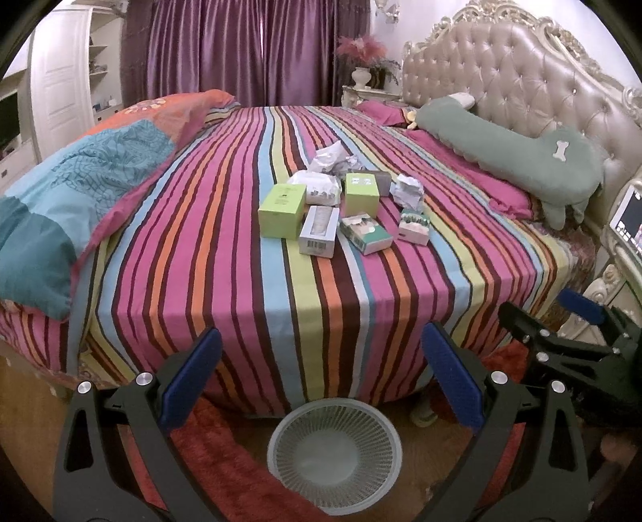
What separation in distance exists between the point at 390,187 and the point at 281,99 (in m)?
2.404

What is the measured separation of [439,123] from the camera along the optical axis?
0.788m

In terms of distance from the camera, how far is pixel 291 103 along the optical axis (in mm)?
2278

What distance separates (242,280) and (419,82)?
1753mm

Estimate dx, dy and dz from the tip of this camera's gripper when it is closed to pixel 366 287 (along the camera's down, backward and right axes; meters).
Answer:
(0.000, -0.188, 0.059)

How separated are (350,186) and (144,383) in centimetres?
40.9

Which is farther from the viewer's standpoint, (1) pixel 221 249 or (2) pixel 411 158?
(2) pixel 411 158

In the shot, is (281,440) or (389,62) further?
(389,62)

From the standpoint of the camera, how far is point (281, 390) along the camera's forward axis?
0.371 metres

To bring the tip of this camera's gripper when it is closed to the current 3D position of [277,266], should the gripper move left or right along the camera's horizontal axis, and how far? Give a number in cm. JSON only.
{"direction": "left", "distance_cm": 5.9}

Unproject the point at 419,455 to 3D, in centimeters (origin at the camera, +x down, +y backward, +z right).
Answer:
(55.5, -49.9, 27.9)

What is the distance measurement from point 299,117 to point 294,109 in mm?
330

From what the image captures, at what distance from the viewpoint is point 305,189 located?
391 millimetres

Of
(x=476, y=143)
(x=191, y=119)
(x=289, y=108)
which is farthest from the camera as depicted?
(x=289, y=108)

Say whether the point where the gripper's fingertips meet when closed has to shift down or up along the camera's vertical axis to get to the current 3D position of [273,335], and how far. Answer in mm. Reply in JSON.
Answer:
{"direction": "down", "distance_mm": 58}

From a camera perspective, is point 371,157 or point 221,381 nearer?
point 221,381

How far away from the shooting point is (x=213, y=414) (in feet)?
0.997

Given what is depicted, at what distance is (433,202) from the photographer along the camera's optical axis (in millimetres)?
497

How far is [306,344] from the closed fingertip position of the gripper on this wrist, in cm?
19.9

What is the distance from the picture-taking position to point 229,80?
1.963m

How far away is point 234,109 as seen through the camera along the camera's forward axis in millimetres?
1271

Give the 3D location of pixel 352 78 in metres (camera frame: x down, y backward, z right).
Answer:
(-1.827, -1.971, 0.309)

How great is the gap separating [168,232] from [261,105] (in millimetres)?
2554

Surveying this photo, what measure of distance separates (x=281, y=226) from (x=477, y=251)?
0.341 meters

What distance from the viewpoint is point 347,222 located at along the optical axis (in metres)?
0.370

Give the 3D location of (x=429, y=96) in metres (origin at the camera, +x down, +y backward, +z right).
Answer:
(-1.055, -1.209, 0.692)

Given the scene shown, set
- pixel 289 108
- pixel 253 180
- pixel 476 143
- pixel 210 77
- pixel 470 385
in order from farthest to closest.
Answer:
pixel 210 77 > pixel 289 108 > pixel 476 143 > pixel 253 180 > pixel 470 385
